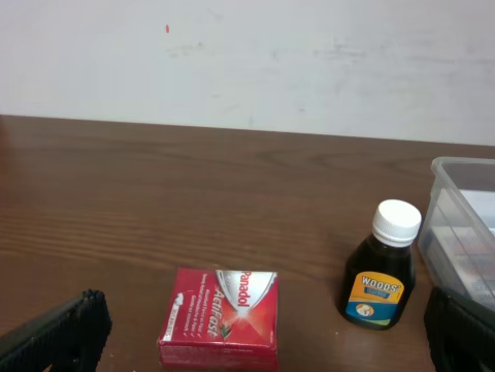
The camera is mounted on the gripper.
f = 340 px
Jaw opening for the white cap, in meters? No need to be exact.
0.03 m.

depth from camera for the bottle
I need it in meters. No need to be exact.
0.25 m.

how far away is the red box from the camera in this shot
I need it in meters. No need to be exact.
0.24 m.

